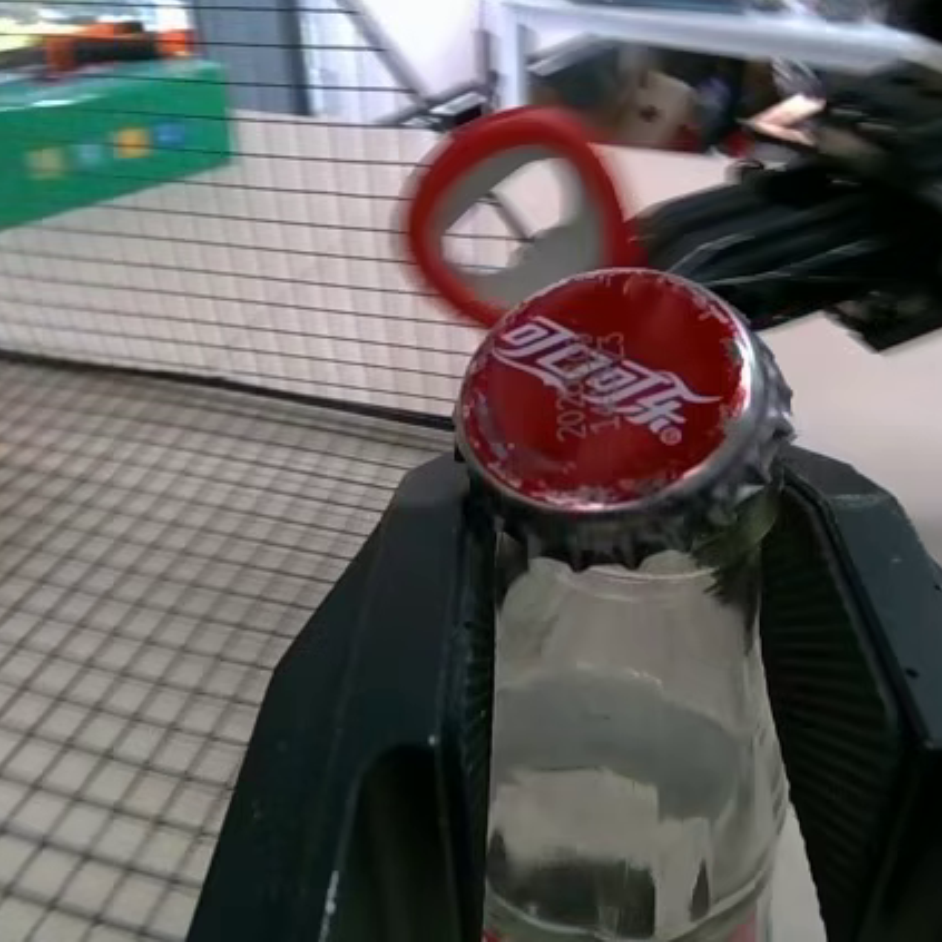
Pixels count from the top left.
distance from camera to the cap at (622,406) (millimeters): 83
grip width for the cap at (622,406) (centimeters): 3
